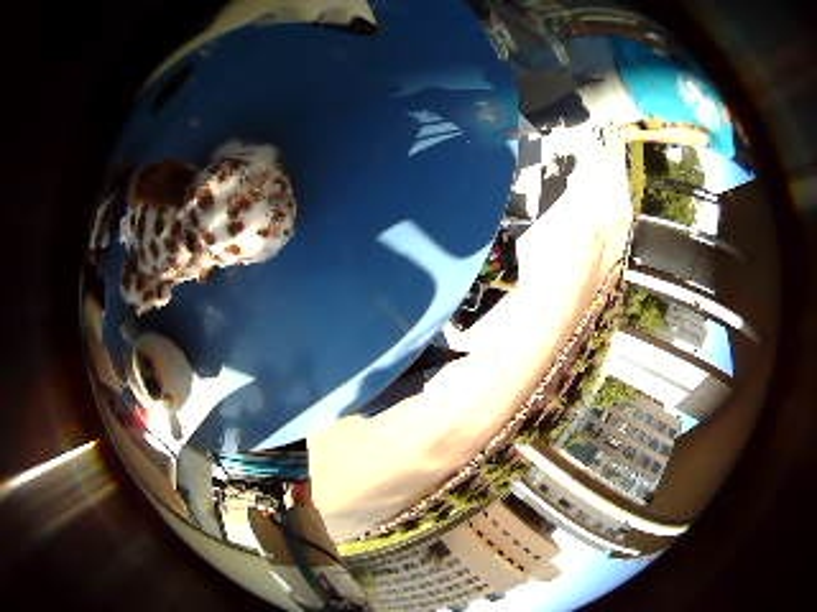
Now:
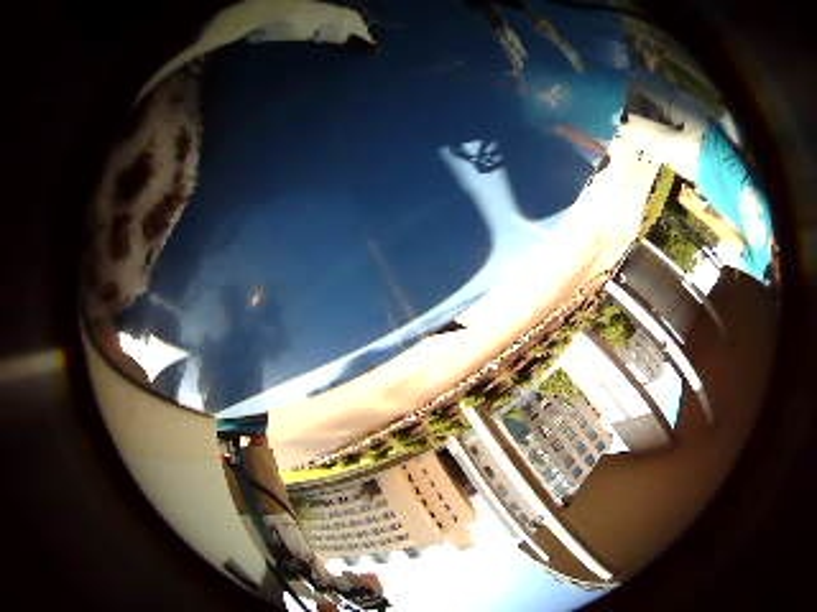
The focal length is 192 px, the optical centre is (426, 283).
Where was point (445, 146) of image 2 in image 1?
[374, 239]
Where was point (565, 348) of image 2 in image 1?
[606, 352]
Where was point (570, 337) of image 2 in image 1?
[608, 340]
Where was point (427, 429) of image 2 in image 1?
[486, 479]
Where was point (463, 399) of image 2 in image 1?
[516, 438]
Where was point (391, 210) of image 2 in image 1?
[358, 277]
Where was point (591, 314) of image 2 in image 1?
[618, 309]
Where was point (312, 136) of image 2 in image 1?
[313, 254]
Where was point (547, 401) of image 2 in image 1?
[607, 413]
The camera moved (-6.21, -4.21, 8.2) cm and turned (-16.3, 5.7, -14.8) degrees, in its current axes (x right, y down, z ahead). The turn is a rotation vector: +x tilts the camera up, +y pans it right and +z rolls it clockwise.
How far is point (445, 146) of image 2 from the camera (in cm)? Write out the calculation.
In image 1: (374, 239)
Lens distortion: too large to triangulate
Depth by eye ≈ 8.6 cm
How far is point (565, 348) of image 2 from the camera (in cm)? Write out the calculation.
In image 1: (606, 352)
Lens distortion: too large to triangulate
Depth by eye ≈ 459.2 cm
